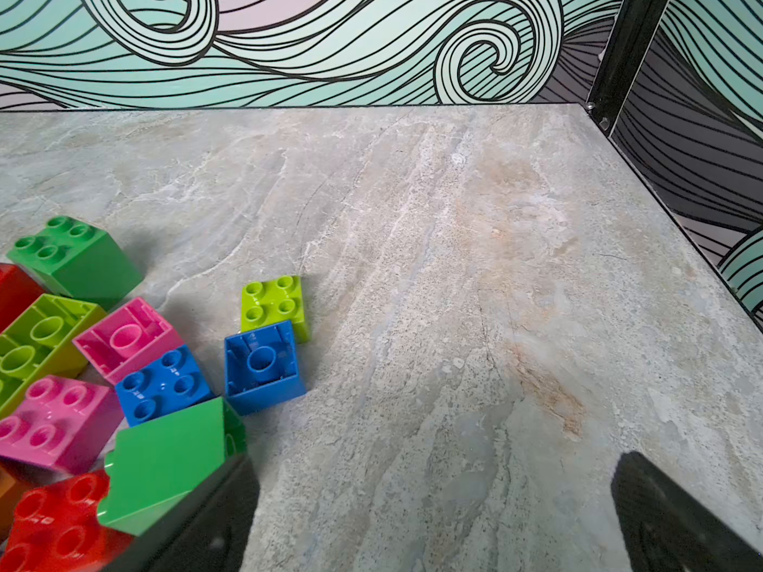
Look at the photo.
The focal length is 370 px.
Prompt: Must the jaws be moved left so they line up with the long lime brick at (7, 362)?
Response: yes

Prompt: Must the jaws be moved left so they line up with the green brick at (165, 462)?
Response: yes

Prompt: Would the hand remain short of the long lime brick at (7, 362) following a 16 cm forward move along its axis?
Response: no

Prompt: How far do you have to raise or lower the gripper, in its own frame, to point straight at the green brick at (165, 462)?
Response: down: 38 mm

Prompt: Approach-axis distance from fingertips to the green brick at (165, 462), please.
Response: 30 mm

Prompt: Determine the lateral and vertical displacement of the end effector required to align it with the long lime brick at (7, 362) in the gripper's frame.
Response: left: 202 mm; down: 29 mm

